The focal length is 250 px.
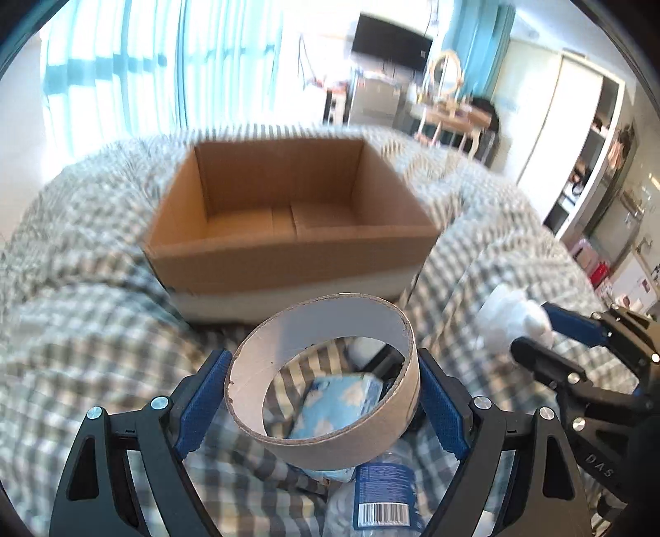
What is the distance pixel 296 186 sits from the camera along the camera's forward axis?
1.029ft

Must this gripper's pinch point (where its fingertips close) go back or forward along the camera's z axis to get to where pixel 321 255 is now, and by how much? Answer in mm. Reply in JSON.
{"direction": "forward", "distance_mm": 31}

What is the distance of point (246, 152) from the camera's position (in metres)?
0.26

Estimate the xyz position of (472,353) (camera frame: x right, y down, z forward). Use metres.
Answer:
(0.140, 0.064, 0.197)

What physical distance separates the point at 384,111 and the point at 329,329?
83.59 inches

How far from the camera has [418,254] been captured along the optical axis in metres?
0.19

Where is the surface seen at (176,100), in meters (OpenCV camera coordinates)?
(-1.227, -1.555, 1.485)

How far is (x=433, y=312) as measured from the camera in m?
0.25

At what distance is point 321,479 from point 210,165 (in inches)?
12.60

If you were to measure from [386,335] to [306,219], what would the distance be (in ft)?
0.77

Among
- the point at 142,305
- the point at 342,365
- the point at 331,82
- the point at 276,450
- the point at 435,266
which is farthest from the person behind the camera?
the point at 331,82

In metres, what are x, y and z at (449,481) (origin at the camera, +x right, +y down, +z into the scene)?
(0.092, 0.141, 0.122)

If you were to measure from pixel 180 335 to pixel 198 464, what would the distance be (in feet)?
0.30

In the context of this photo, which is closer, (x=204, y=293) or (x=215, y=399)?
(x=215, y=399)

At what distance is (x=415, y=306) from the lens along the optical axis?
0.867 ft

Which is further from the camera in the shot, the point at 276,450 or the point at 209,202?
the point at 209,202

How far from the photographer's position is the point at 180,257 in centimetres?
13.4

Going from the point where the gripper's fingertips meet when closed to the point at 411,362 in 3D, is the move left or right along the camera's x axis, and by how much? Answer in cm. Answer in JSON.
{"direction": "right", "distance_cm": 3.2}

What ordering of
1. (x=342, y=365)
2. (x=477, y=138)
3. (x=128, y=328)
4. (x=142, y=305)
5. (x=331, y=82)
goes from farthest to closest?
1. (x=477, y=138)
2. (x=331, y=82)
3. (x=342, y=365)
4. (x=142, y=305)
5. (x=128, y=328)

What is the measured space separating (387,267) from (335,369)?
0.10 m

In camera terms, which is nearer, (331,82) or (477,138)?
(331,82)

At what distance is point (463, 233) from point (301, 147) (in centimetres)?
24.3

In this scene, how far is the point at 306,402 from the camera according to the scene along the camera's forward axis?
0.17m

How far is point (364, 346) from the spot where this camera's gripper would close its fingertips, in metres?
0.10

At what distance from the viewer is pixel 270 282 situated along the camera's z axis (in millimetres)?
169

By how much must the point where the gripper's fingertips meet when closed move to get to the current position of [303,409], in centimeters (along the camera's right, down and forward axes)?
(-1.2, 5.4, 3.3)

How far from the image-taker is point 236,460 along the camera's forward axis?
0.11 m
